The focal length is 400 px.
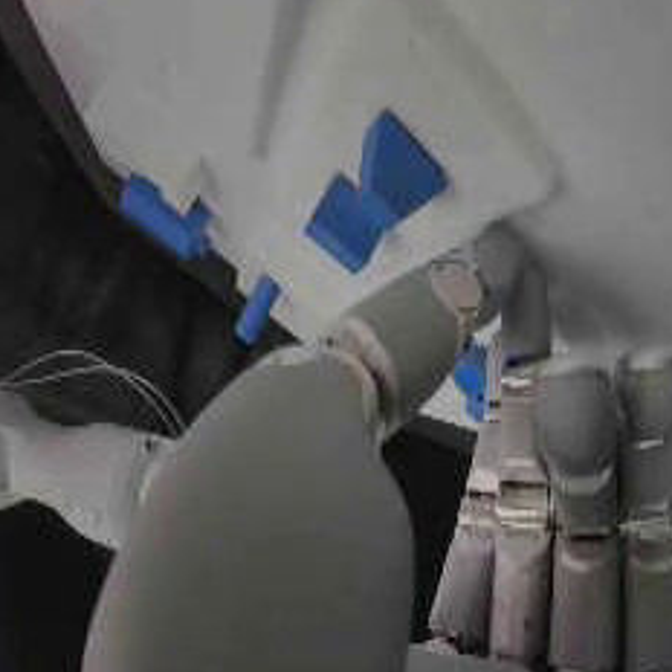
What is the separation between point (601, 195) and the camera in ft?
0.23

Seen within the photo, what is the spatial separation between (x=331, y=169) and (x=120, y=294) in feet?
3.14

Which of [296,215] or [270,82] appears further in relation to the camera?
[296,215]

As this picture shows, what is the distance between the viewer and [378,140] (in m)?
0.09

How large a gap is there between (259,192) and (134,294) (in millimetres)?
879

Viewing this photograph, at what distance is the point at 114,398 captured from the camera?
91.9 centimetres

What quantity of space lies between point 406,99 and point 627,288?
0.07 m

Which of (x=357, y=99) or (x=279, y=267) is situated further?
(x=279, y=267)

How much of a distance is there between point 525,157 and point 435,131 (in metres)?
0.02

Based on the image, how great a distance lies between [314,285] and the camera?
0.24m

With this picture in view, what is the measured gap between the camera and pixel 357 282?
199 millimetres

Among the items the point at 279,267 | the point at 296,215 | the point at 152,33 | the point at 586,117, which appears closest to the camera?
the point at 586,117

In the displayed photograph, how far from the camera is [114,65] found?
0.15 meters

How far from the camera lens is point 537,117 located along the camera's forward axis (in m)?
0.07

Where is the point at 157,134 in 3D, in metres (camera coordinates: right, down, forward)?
(-0.090, -0.082, 0.185)

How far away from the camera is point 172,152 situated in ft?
0.63

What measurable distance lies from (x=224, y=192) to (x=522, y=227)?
0.560ft

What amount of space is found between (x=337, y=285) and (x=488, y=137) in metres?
0.15

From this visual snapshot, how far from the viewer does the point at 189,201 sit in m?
0.23

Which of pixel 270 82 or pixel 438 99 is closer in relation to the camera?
pixel 438 99

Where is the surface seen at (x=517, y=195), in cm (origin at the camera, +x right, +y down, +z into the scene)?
(3.9, -2.7, 8.1)

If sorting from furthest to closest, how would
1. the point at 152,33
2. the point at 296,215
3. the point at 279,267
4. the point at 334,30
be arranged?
the point at 279,267, the point at 296,215, the point at 152,33, the point at 334,30

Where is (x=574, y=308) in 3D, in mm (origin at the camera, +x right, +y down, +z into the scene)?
(72, -9, 106)
